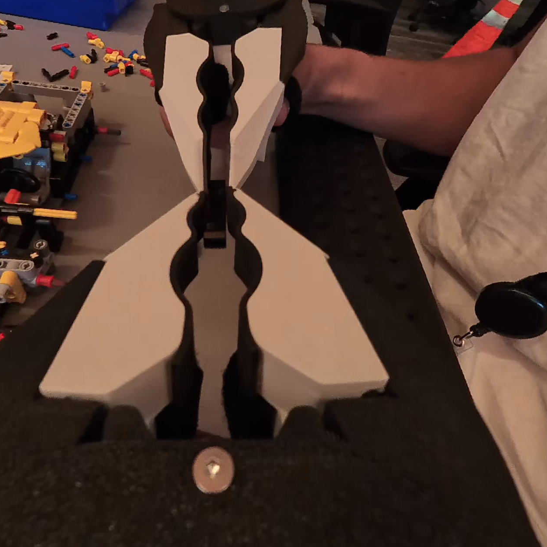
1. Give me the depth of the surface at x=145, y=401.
Approx. 6.8 cm
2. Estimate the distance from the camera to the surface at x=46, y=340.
Approx. 6.9 cm
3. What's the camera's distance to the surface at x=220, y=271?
Approx. 24.0 cm
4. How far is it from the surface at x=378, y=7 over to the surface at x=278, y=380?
Approx. 110.5 cm
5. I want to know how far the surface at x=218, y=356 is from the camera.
Approx. 20.7 cm
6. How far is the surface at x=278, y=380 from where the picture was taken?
Approx. 7.3 cm
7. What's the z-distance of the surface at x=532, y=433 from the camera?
Approx. 22.7 cm
